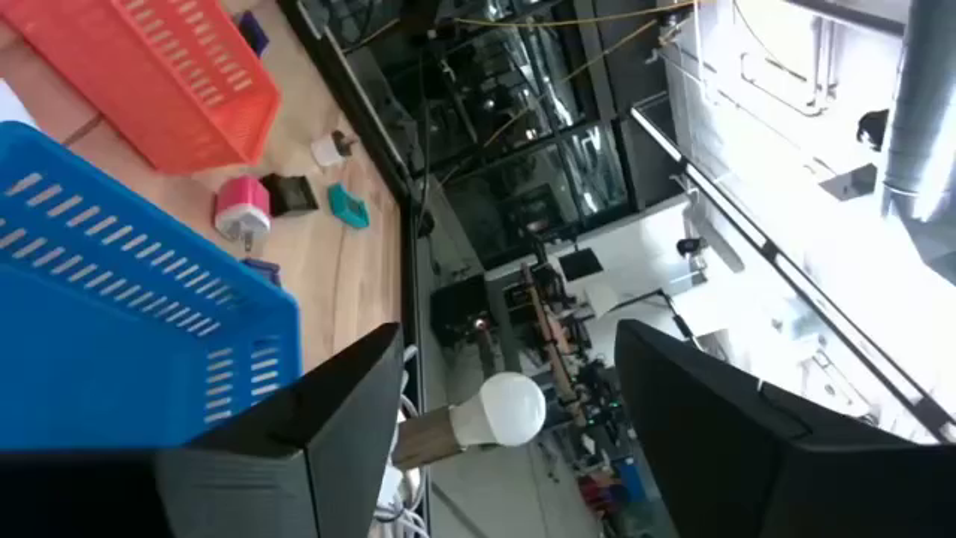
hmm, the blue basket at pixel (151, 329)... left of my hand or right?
My answer: left.

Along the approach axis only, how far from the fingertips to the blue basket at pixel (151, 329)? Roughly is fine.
That'd be 12 centimetres.

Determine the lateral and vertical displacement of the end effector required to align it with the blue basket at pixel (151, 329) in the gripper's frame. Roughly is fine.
It's 17 centimetres to the left and 6 centimetres down in the gripper's frame.

